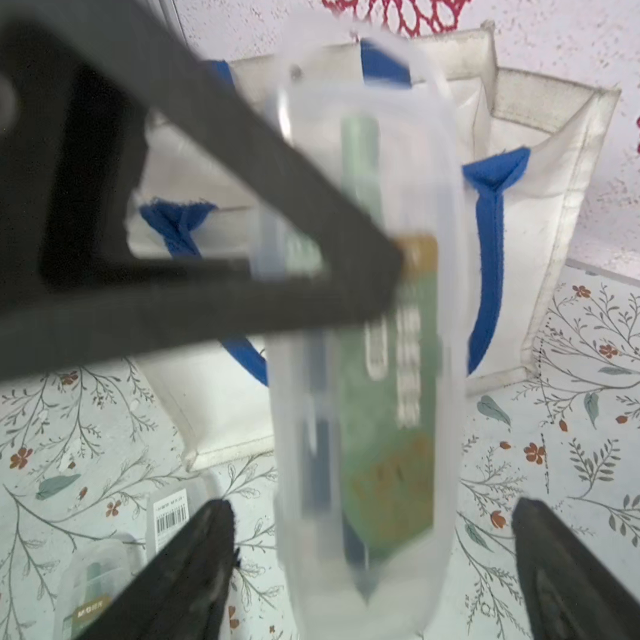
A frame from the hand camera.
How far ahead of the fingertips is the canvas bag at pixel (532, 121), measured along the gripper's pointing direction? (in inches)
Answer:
9.2
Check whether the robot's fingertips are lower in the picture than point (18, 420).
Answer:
yes
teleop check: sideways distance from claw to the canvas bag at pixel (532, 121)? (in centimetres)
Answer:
10.6 right
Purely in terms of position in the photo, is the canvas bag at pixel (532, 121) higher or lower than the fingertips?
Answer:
higher
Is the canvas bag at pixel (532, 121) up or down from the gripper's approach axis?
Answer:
up
